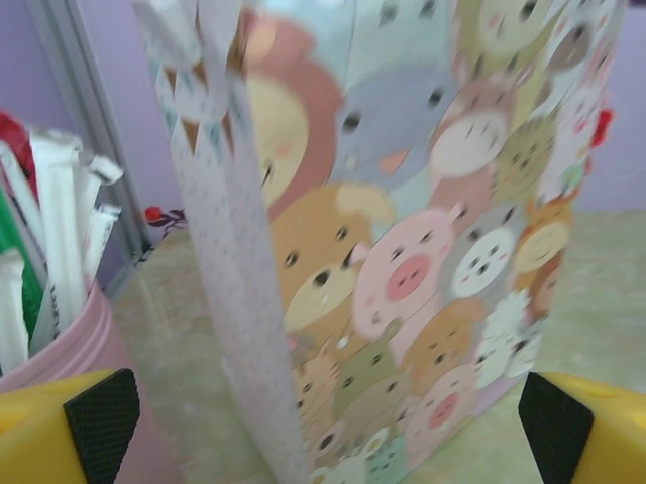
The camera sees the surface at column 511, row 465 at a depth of 0.253 meters.
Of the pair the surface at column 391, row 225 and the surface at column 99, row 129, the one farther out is the surface at column 99, row 129.
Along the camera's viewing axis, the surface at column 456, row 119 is 0.147 meters out.
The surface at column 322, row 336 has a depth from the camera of 0.149 meters.
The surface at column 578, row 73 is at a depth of 0.186 meters.
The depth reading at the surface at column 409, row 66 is 0.120 meters.
